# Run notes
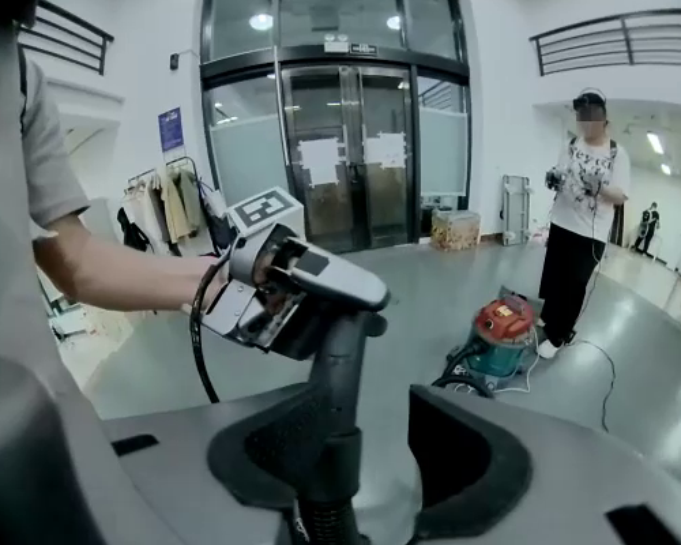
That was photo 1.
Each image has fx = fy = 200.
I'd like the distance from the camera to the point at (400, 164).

2.63 meters.

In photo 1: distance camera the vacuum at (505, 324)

0.74 meters.

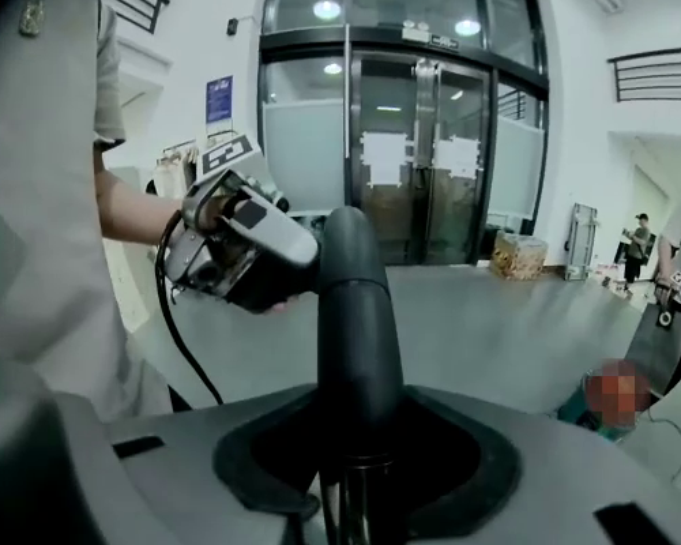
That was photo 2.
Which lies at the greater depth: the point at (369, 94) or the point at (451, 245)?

The point at (451, 245).

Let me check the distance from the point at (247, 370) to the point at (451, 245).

2.61 meters.

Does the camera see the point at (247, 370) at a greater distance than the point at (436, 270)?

Nope.

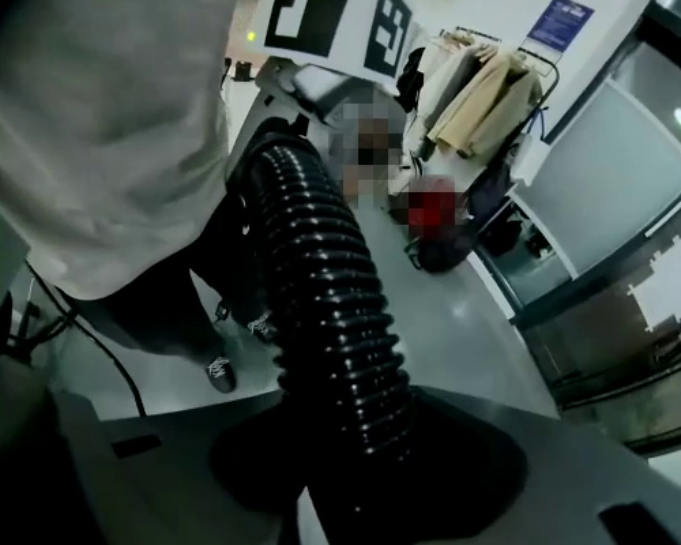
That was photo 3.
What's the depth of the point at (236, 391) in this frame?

0.79 meters.

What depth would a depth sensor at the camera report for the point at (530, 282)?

1.33 meters.

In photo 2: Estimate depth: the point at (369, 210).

2.35 meters.

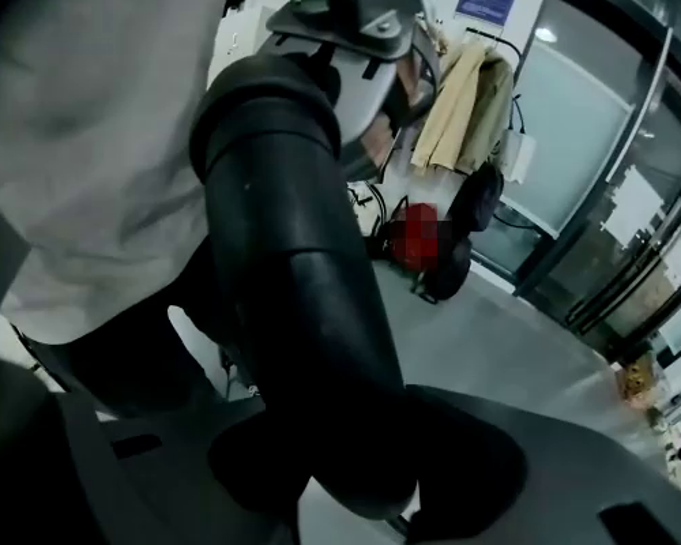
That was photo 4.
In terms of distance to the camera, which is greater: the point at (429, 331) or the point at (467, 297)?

The point at (467, 297).

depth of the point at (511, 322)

1.32 meters.

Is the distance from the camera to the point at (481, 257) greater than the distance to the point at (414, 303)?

Yep.

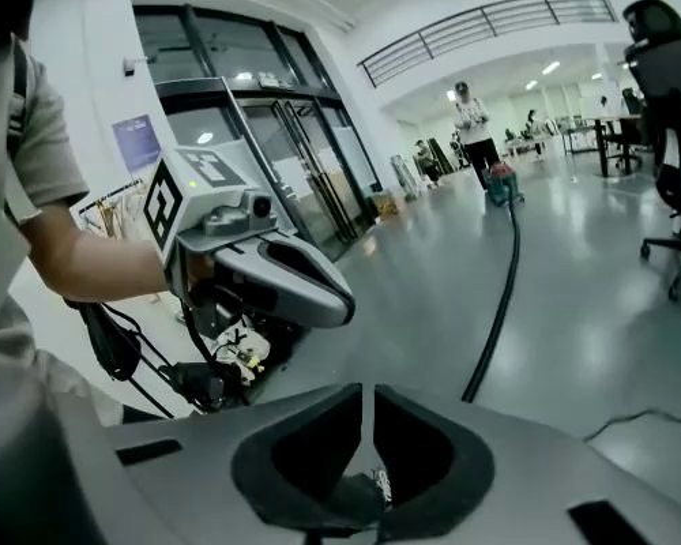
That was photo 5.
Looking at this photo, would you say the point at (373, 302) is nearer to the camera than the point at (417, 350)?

Nope.

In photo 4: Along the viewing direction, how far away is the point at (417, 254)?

1.28 meters.

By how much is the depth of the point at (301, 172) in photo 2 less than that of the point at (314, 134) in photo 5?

0.81 meters.

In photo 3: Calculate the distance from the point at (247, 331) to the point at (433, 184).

1.58 meters.

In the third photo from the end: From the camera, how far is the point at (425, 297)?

1.36 meters.

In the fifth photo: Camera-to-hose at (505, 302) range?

0.87 meters.

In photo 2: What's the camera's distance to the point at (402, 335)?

1.39 meters.

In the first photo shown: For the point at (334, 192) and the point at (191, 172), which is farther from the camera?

The point at (334, 192).

